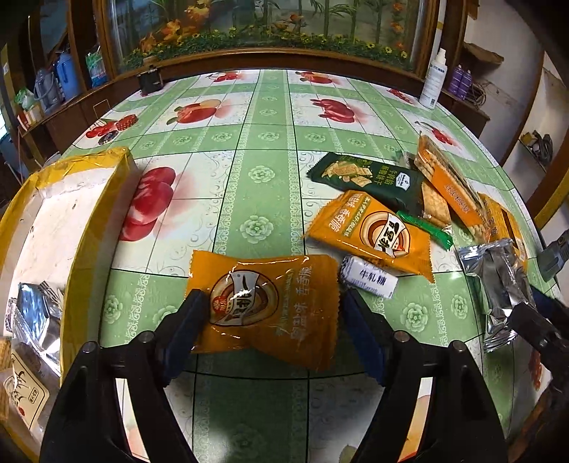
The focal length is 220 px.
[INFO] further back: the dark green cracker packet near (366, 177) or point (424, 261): dark green cracker packet near (366, 177)
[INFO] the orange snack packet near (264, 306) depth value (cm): 11
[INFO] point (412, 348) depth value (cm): 6
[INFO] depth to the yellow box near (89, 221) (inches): 4
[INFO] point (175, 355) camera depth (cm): 7
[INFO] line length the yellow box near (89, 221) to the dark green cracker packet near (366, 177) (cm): 20
